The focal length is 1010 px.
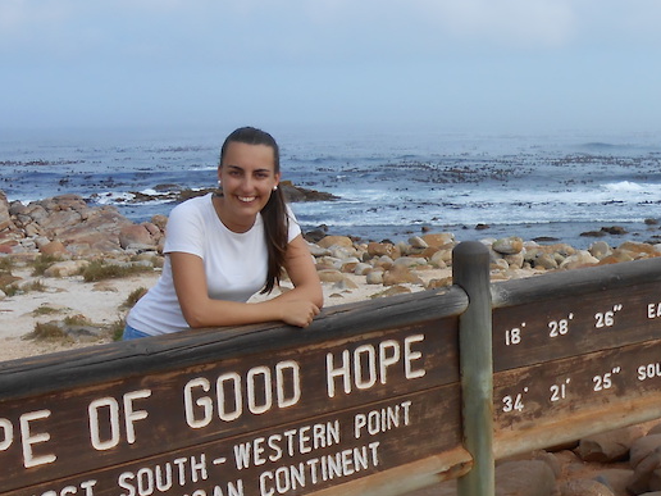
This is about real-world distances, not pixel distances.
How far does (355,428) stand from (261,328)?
0.53m

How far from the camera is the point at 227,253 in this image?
3467 millimetres

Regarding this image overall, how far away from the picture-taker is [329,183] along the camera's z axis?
47.8 metres

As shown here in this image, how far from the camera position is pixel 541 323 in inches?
150

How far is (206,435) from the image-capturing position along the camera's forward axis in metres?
3.09

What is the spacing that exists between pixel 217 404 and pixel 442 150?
251ft

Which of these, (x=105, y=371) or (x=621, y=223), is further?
(x=621, y=223)

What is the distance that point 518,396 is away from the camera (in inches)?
149

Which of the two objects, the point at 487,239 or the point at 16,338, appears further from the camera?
the point at 487,239

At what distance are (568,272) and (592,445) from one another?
6.92 feet

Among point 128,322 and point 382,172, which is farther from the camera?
point 382,172

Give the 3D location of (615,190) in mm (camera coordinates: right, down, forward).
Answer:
(11809, -2416, 41036)

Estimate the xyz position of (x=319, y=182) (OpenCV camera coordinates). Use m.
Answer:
(-0.42, -3.06, 48.67)

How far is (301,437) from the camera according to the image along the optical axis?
10.7ft

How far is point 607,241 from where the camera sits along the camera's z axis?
24074 mm

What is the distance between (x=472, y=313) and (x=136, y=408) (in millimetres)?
1247

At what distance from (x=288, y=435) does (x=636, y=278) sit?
1.61 m

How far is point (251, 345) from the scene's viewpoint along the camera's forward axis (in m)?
3.12

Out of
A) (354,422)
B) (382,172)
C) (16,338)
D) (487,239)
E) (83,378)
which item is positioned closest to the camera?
(83,378)

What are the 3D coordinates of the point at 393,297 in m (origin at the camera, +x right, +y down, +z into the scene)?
(0.22, 0.17, 3.51)

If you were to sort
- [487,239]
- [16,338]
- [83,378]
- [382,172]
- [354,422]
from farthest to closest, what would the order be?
[382,172] > [487,239] > [16,338] > [354,422] > [83,378]

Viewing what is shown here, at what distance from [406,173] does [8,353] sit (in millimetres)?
44057

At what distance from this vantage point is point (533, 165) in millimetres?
57245
